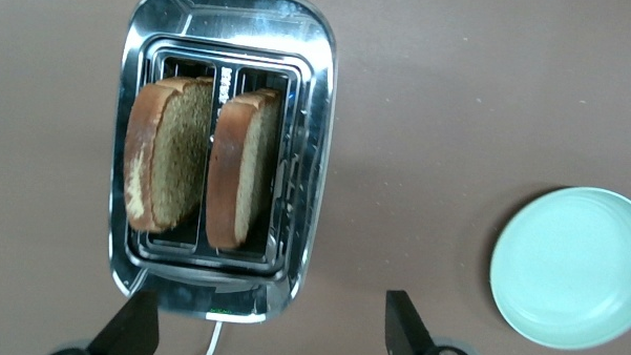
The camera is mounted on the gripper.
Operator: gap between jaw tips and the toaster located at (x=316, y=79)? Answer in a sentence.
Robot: Distance is 16.3 cm.
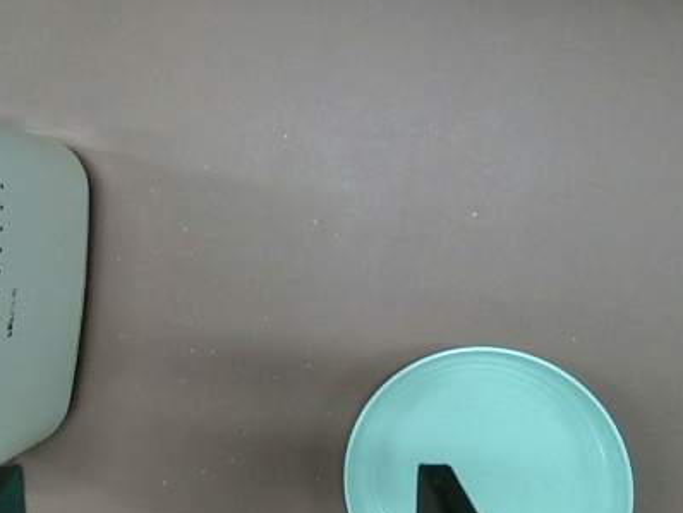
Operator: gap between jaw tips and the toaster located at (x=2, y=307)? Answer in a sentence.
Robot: Distance is 29.9 cm.
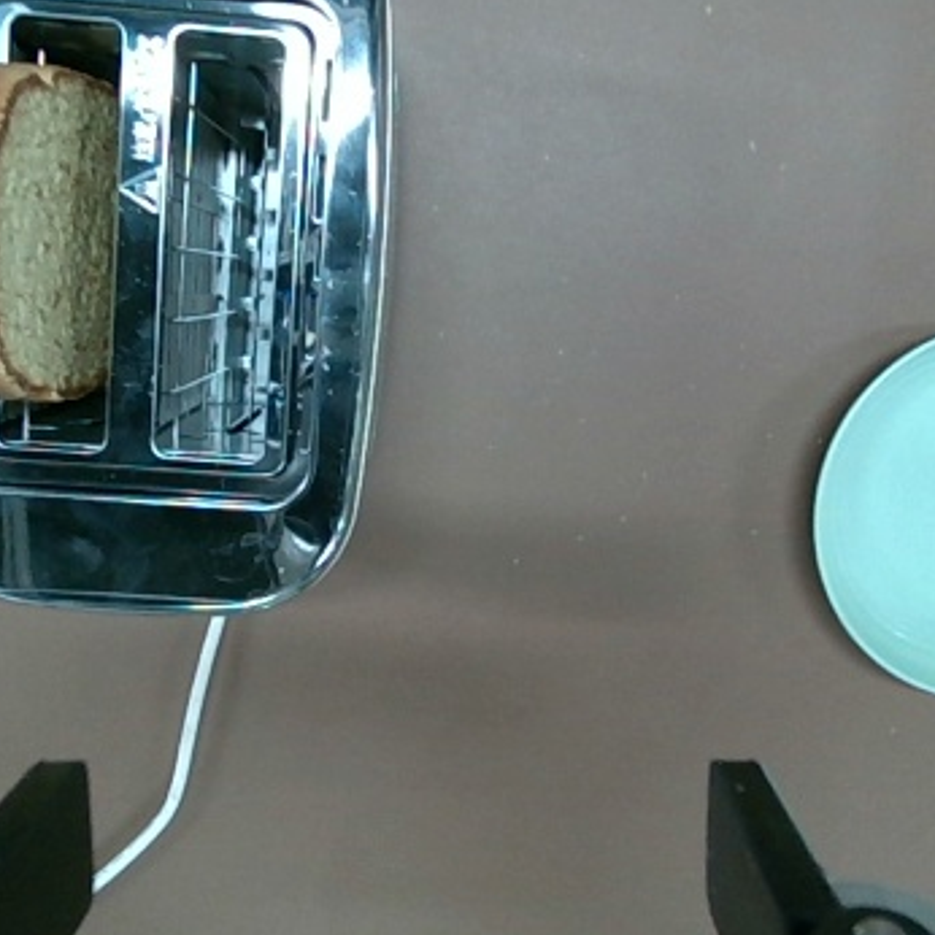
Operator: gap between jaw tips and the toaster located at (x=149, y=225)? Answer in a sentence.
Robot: Distance is 22.7 cm.
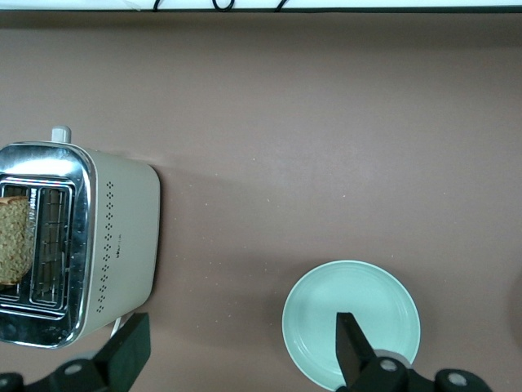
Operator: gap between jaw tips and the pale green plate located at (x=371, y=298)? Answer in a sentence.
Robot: Distance is 36.7 cm.
